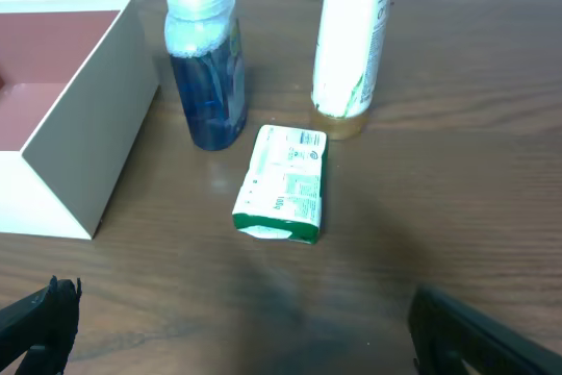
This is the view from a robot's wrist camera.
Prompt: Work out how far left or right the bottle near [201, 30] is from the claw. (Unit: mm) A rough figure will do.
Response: left: 27

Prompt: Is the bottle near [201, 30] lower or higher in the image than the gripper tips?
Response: higher

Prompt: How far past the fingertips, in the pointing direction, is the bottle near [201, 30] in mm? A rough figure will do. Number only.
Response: 166

